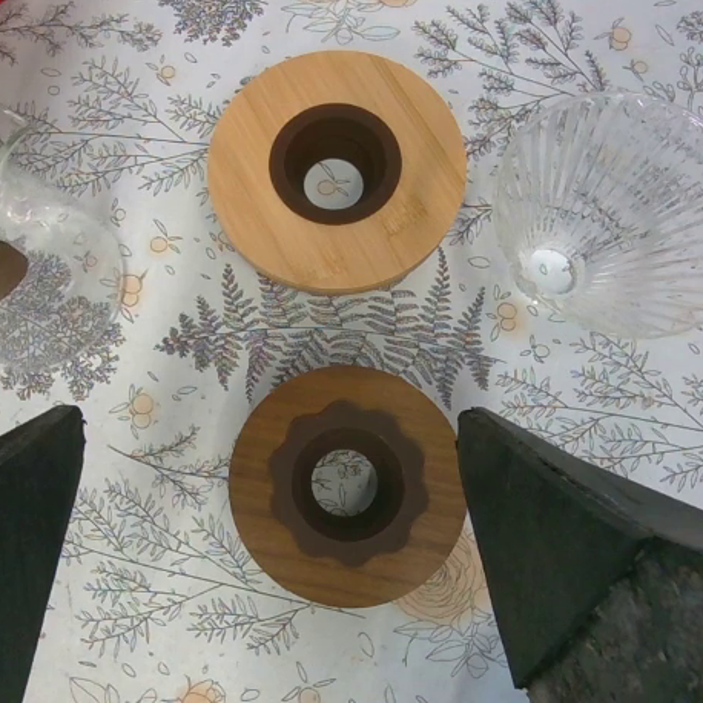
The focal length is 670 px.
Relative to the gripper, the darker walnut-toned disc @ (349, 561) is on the right.
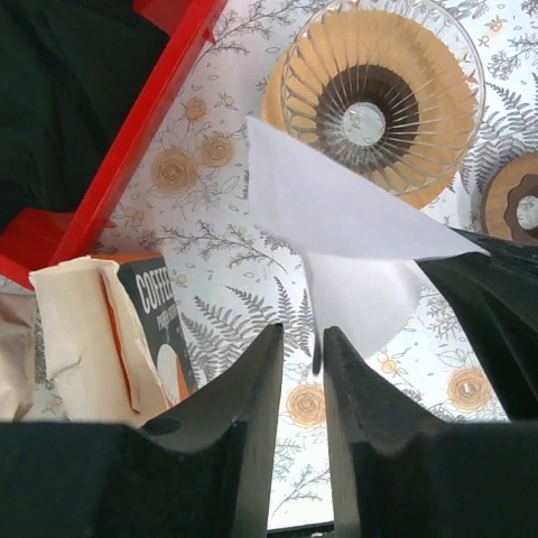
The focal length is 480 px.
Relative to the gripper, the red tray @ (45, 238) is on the left.
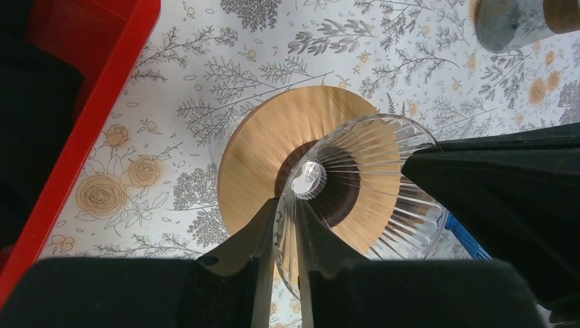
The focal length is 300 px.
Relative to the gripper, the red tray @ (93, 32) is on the left.
